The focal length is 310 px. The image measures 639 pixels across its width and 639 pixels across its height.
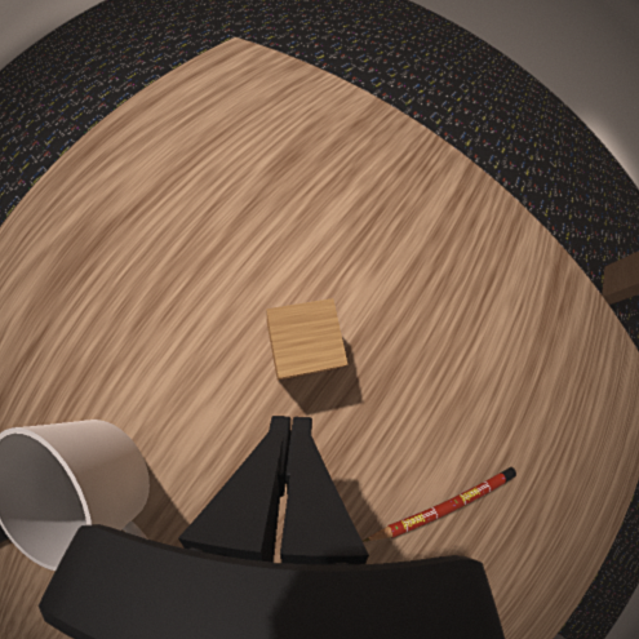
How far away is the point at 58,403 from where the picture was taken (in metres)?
0.182

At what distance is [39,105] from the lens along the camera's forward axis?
1.233 m

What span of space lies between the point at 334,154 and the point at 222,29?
2.620 meters

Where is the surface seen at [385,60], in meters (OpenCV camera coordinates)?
(0.501, -1.934, 1.729)

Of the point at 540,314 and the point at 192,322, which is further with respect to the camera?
the point at 540,314

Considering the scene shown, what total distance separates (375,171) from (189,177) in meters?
0.173

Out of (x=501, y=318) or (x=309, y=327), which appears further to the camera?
(x=501, y=318)

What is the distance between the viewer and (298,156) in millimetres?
264

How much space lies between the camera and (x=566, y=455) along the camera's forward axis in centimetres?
24.2

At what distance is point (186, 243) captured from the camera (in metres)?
0.229

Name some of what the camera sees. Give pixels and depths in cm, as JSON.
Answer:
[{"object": "block", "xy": [305, 338], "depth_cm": 18.4}, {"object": "mug", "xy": [50, 491], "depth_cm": 14.4}, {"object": "marker", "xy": [444, 506], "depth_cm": 20.3}]

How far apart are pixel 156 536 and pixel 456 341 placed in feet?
0.948

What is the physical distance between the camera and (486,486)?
0.695ft

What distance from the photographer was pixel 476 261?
269 millimetres

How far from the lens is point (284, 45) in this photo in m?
1.612

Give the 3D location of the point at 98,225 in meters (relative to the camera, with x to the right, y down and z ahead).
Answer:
(-0.195, -0.084, 0.219)

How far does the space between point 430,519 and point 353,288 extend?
0.638ft

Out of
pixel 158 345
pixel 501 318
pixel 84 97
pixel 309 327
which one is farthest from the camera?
pixel 84 97
